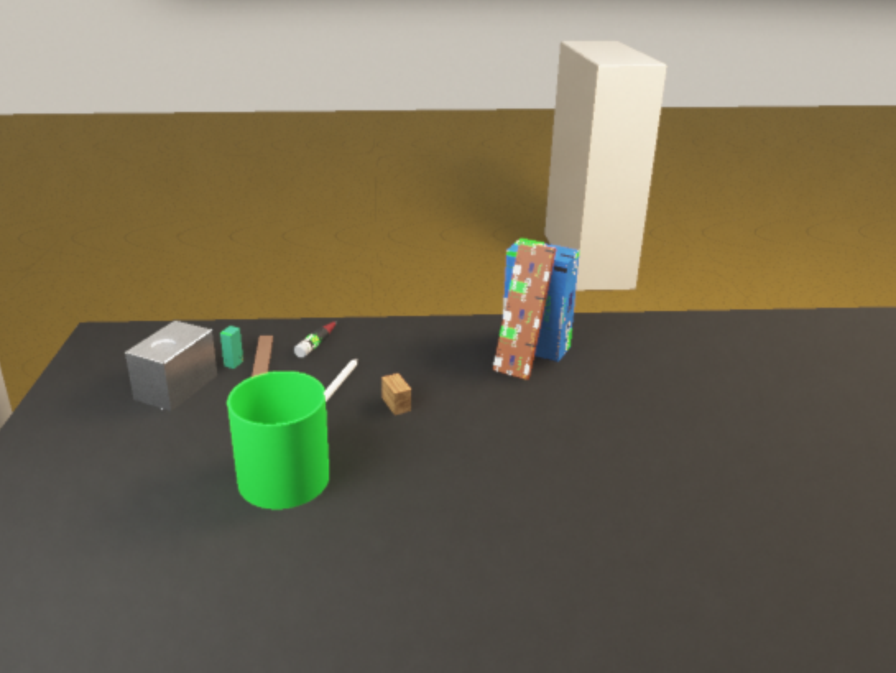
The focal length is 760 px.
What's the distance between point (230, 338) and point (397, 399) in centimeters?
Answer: 23
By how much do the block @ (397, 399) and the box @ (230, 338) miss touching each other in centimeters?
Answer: 20
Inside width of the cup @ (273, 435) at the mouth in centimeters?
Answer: 9
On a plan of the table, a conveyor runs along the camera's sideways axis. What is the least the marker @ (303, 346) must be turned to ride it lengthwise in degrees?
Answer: 66
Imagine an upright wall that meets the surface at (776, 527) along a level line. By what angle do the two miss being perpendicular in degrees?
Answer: 0
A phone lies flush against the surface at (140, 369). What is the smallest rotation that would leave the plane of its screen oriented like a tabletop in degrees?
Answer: 90
